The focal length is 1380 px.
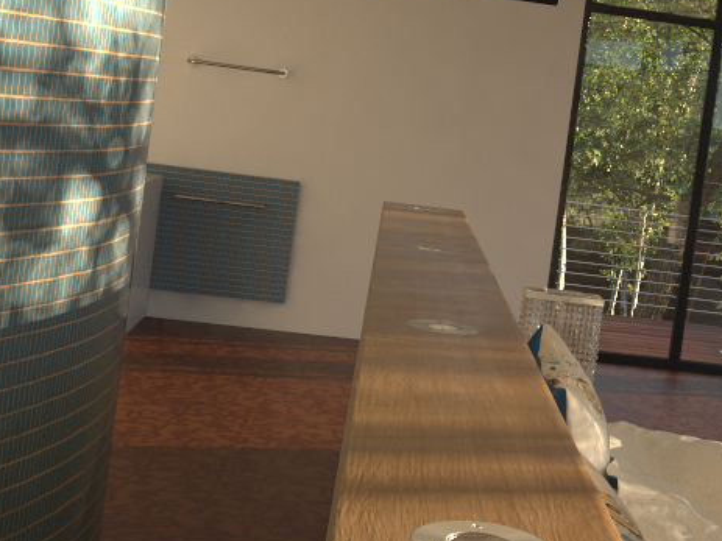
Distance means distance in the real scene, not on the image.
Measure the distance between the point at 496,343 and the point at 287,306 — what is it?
526cm

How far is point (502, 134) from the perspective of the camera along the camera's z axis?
7619mm

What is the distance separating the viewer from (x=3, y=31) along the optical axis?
233 cm

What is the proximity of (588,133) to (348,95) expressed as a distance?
136 cm

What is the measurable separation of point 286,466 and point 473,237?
50.5 inches

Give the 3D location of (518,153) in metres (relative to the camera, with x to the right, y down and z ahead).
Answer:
(0.87, -0.65, 7.63)

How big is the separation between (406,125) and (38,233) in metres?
5.23

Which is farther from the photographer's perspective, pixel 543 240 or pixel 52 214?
pixel 543 240

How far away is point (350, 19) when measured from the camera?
7.56m

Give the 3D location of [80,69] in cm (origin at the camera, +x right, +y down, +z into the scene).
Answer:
(-49, -36, 254)

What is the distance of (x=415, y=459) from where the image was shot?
5.63ft

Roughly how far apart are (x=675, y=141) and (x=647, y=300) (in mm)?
932

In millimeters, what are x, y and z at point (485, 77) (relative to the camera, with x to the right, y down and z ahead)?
(680, -1066, 7583)

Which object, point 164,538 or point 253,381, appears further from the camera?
point 253,381

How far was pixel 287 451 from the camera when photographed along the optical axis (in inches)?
212

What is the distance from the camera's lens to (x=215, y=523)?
177 inches

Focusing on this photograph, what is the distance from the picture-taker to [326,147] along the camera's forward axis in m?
7.66

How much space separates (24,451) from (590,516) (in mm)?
1347

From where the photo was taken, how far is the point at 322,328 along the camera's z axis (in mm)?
7792

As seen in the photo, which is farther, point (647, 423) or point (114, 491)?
point (647, 423)

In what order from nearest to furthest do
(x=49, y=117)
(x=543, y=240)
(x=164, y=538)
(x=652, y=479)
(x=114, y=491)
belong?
(x=49, y=117) → (x=652, y=479) → (x=164, y=538) → (x=114, y=491) → (x=543, y=240)

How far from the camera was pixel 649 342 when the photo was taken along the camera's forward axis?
7.86 m

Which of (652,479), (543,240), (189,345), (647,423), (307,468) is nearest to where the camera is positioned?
(652,479)
